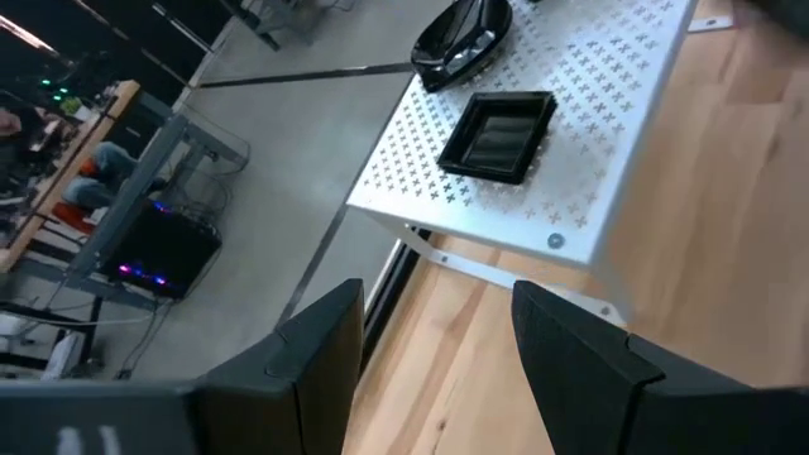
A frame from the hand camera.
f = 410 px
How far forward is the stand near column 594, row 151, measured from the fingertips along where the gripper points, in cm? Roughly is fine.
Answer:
15 centimetres
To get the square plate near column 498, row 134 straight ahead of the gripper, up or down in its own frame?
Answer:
up
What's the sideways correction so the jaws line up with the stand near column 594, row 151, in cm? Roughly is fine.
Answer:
10 centimetres to the right
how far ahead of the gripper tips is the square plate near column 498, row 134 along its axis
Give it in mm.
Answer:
186 millimetres
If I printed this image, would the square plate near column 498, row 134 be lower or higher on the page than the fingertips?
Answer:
higher
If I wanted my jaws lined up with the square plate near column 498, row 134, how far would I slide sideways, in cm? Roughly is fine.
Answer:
5 centimetres to the right
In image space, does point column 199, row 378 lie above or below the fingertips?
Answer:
below
